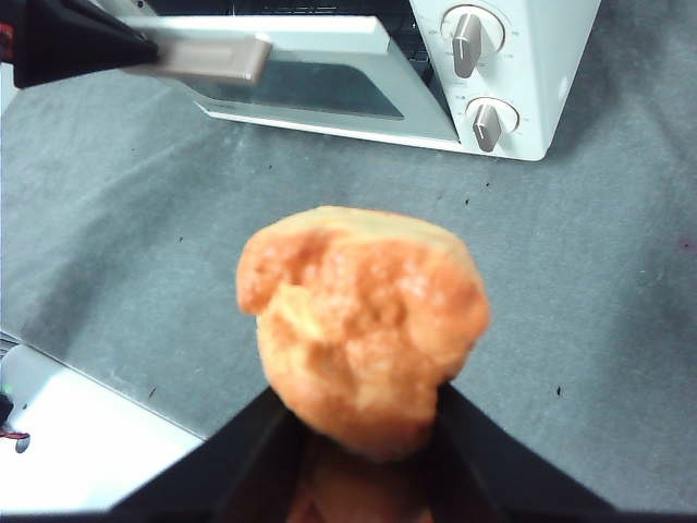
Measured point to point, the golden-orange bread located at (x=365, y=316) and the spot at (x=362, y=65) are 11.0 inches apart.
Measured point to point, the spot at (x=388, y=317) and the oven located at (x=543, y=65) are 10.5 inches apart.
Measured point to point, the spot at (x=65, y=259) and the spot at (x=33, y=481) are 9.6 inches apart.
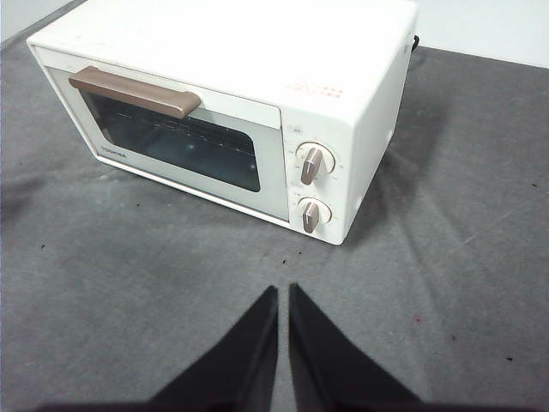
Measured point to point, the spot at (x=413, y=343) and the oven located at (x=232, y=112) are 11.2 inches apart.
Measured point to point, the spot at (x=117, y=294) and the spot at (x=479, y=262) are 16.2 inches apart.
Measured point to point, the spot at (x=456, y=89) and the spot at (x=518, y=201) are 9.2 inches apart.
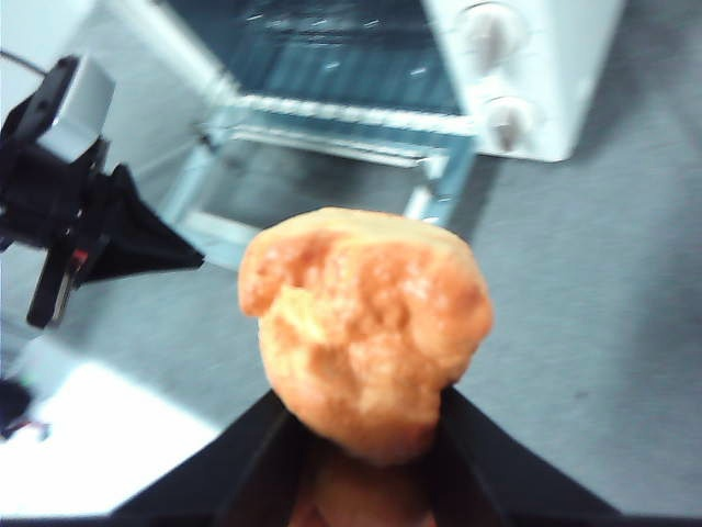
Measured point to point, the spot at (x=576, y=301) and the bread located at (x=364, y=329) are 12.0 inches apart.
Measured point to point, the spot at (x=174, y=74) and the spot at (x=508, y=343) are 22.2 inches apart.
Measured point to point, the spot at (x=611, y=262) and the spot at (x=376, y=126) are 8.8 inches apart.
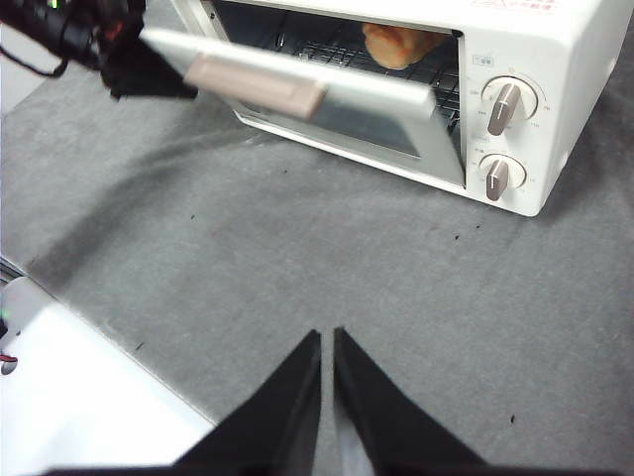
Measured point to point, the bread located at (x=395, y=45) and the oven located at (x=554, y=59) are 5.7 inches apart.
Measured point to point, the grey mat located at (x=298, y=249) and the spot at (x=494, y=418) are 9.4 inches apart.
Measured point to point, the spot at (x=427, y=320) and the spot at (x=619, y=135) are 10.5 inches apart.
